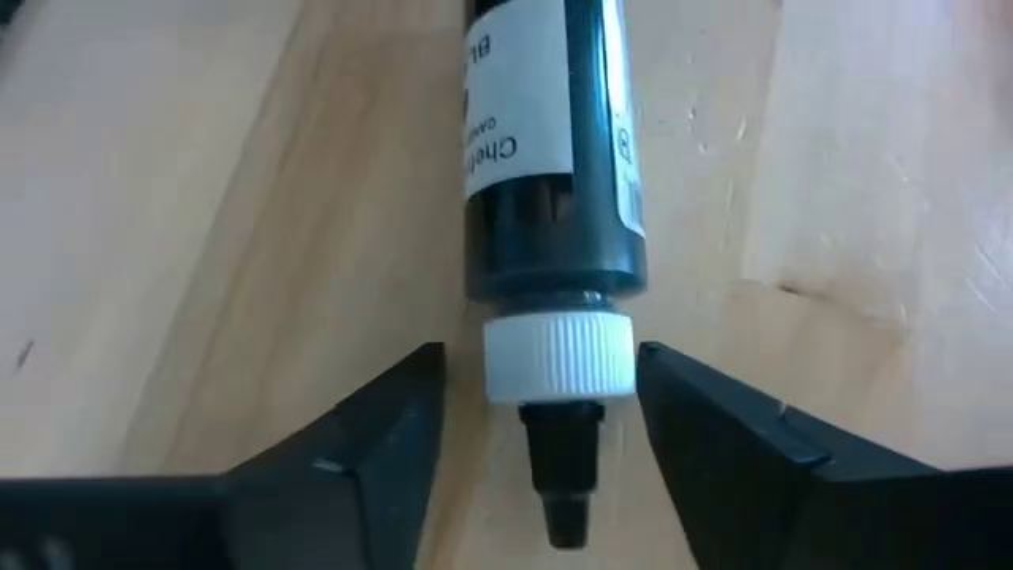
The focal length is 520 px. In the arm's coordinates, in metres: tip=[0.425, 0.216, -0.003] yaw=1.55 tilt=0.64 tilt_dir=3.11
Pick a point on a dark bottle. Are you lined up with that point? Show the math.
Dark bottle: at (554, 230)
Where the gripper would land, going straight down: (554, 373)
Error right in the picture: about -0.002 m
Error up in the picture: about 0.020 m
Picture right, in the arm's axes = (cos(yaw), sin(yaw)) = (cos(1.55), sin(1.55)) = (0.021, 1.000)
Picture up, in the arm's axes = (-sin(yaw), cos(yaw)) = (-1.000, 0.021)
Move = error right * picture right + error up * picture up = -0.002 * (0.021, 1.000) + 0.020 * (-1.000, 0.021) = (-0.020, -0.002) m
Target = tip + move = (0.425, 0.216) + (-0.020, -0.002) = (0.405, 0.214) m
Distance to move = sqrt((-0.020)^2 + (-0.002)^2) = 0.02010 m
Lined up (within 0.02 m)? 0.02010 >= 0.02, so no
